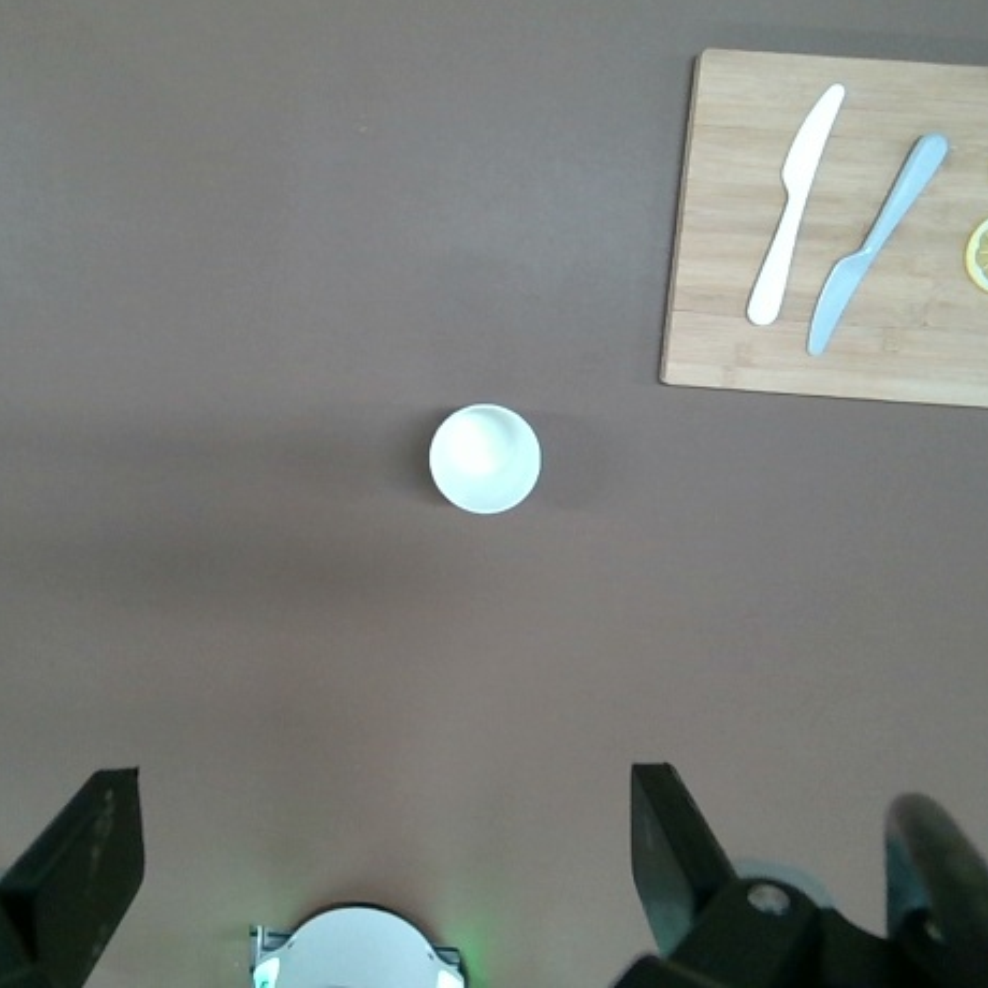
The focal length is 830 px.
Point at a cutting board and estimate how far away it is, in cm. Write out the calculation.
Position in the image: (920, 323)
Edges: (885, 398), (909, 63)
Size in the image = sqrt((909 - 885)^2 + (398 - 63)^2) = 336 px
True size: about 23.9 cm
Distance from the camera = focal length * true size / size in the image = 830 * 23.9 / 336 = 59.0 cm
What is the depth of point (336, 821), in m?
0.722
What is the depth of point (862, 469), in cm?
65.2
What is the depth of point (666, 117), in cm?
60.6
